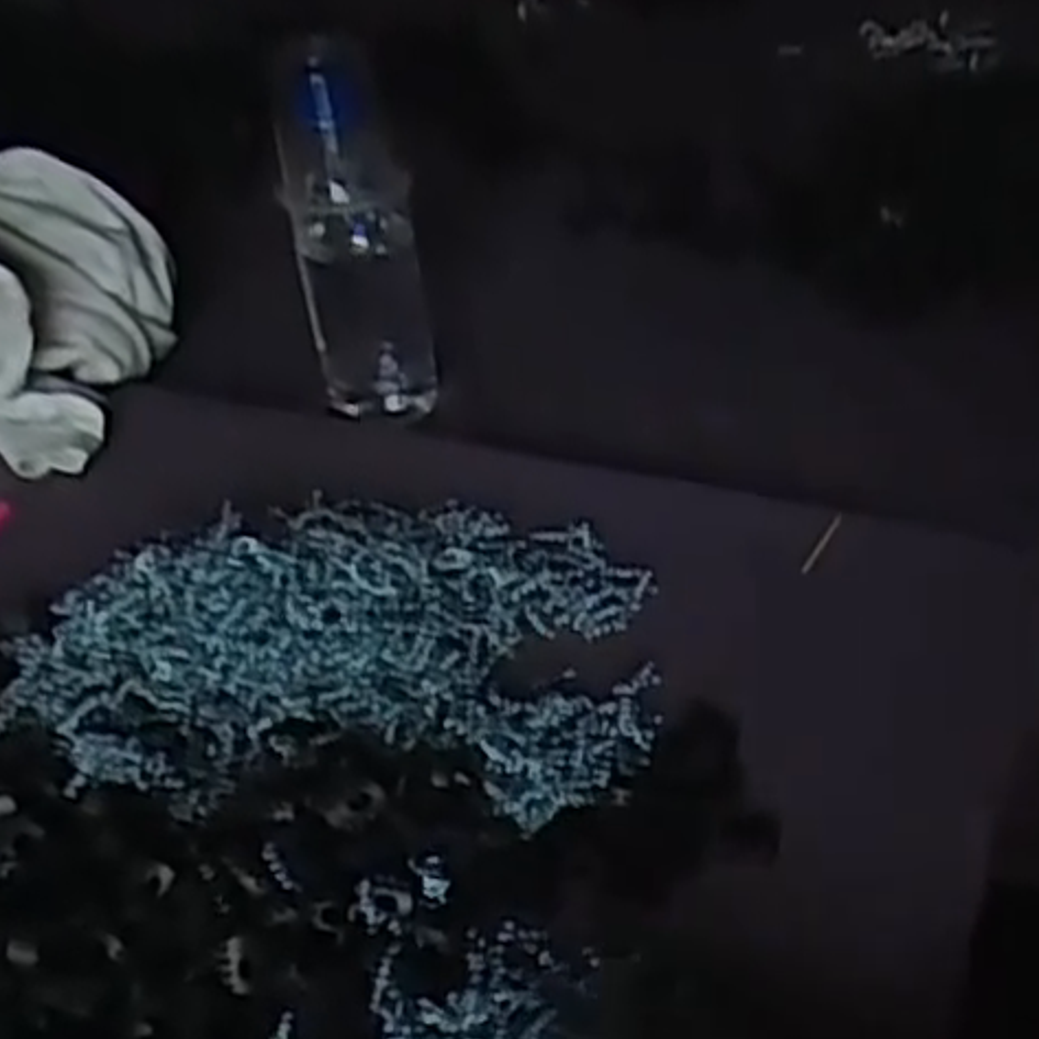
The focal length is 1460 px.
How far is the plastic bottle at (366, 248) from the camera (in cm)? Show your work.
Endpoints: (322, 35), (381, 417)
Real size: about 19.2 cm
Size in pixels = sqrt((381 - 322)^2 + (417 - 35)^2) = 387 px
Depth = focal length * real size / size in pixels = 1460 * 19.2 / 387 = 72.4 cm
